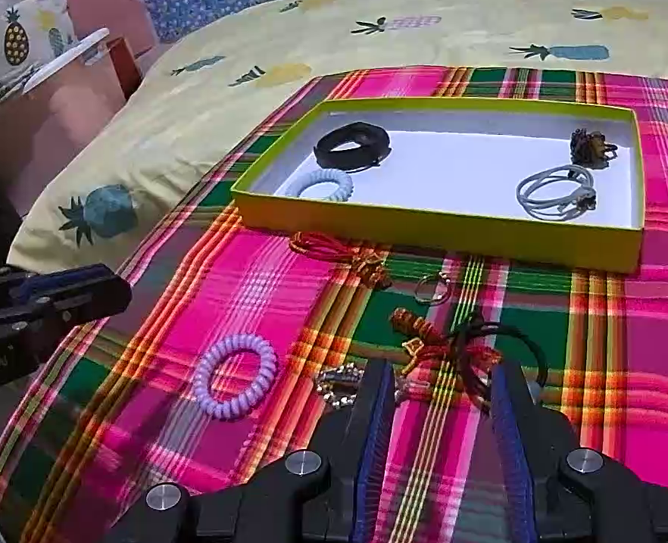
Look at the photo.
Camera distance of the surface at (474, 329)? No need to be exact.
234 mm from the camera.
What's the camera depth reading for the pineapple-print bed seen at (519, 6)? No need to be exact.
The camera is 890 mm from the pineapple-print bed seen at (519, 6).
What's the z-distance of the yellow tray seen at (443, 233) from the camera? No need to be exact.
The yellow tray seen at (443, 233) sits about 268 mm away.
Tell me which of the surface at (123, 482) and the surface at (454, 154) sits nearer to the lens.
The surface at (123, 482) is closer to the camera.
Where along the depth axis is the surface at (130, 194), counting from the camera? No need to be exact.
686 mm, roughly.
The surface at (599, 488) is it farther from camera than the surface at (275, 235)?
nope
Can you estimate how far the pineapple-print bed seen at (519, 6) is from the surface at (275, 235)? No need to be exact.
Around 921 mm, point to point.
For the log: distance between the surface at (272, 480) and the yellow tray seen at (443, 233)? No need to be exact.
roughly 213 mm
